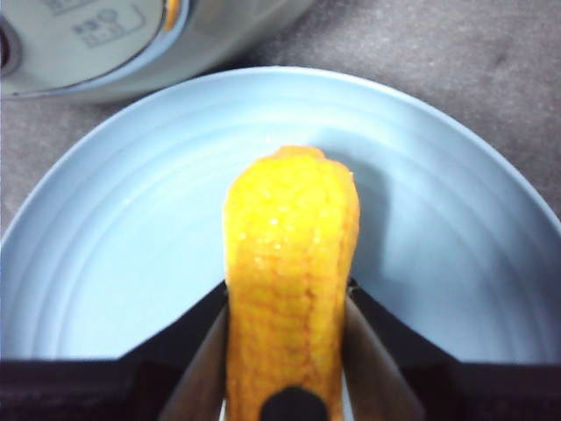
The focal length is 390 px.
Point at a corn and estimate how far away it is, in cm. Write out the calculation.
Location: (291, 208)
Edges: (227, 283), (345, 283)
Apparent size = 345 - 227 = 118 px
Actual size ≈ 3.2 cm
Depth = focal length * actual size / apparent size = 390 * 3.2 / 118 = 10.6 cm
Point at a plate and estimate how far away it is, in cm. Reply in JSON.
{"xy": [111, 250], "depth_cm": 15.3}
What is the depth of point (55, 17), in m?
0.096
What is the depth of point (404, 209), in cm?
13.1
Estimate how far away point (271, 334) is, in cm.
9.9
